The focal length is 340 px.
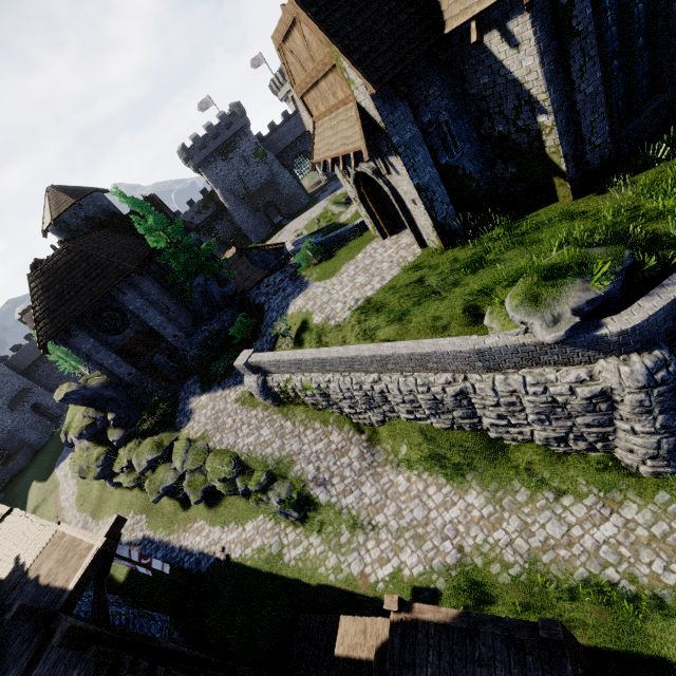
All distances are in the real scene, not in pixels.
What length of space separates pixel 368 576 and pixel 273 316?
13716 millimetres

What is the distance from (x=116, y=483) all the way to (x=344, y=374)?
19635mm

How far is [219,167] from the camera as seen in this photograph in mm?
51969

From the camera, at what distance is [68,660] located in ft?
24.4

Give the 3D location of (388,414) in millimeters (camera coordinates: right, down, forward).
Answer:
(1934, 2952, 13031)

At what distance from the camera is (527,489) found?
10102 mm

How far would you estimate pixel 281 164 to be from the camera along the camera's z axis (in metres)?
57.8

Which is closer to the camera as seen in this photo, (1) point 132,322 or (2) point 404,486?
(2) point 404,486

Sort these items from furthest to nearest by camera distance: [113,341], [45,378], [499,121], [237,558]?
[45,378], [113,341], [237,558], [499,121]

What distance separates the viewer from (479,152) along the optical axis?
12.2 m

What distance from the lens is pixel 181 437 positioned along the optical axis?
19.7m

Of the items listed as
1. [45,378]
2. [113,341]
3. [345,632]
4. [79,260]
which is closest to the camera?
[345,632]

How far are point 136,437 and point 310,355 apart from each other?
48.5 ft

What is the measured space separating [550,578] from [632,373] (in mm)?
5438

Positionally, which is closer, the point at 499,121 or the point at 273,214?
the point at 499,121

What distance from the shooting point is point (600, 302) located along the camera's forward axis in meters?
7.55

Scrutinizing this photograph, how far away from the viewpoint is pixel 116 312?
827 inches

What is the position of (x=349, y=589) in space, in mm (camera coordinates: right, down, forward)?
(358, 8129, 10906)

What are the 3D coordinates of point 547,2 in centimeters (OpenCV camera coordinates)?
(505, -808, 814)

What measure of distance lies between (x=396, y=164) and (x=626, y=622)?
44.6 feet

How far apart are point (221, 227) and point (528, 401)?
58718 millimetres

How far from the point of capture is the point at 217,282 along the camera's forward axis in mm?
22969

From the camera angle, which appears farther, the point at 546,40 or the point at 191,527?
the point at 191,527
